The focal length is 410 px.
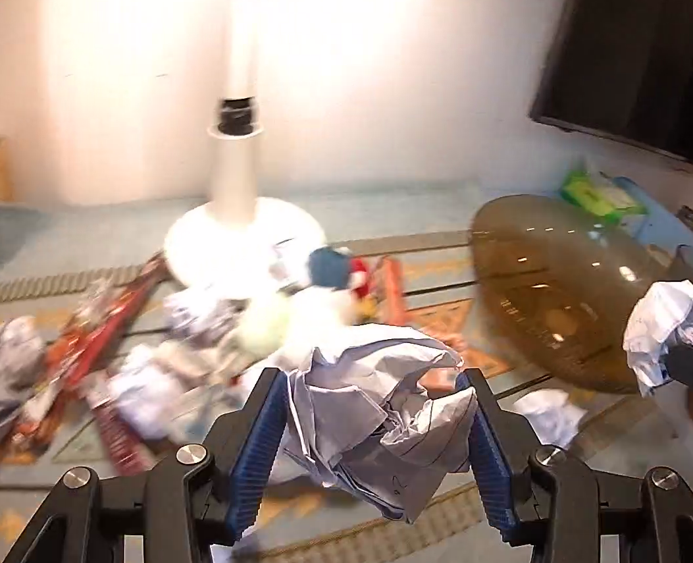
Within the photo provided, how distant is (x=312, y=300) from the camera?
0.29 metres

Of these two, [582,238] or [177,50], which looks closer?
[177,50]

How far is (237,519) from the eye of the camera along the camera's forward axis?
0.07 metres

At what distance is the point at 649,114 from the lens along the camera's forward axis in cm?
43.8

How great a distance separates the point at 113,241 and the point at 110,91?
0.15m

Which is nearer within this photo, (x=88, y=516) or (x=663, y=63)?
(x=88, y=516)

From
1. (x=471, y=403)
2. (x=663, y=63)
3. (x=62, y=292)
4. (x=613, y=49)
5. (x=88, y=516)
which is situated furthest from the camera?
(x=663, y=63)

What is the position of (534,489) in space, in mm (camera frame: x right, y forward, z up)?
(37, 68, -42)

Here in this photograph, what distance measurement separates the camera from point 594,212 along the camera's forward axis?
22.45 inches

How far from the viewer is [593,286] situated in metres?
0.40

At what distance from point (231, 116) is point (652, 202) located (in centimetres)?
66.9

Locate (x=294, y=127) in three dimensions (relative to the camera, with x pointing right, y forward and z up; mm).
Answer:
(-60, 431, 173)

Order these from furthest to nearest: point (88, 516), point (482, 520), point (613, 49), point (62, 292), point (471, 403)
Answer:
point (613, 49) > point (62, 292) > point (482, 520) > point (471, 403) > point (88, 516)

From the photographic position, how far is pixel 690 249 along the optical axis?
418mm

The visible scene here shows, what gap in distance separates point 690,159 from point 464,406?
826 mm

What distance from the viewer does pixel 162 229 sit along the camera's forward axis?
1.291ft

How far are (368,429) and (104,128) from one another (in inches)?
16.22

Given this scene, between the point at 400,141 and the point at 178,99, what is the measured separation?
273 mm

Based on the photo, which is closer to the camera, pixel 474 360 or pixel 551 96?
pixel 474 360

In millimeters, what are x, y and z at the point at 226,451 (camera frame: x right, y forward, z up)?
(-26, 80, -37)

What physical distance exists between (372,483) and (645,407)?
34.8 centimetres

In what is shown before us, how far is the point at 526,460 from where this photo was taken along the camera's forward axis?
0.242 feet

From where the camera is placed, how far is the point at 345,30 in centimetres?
36.9
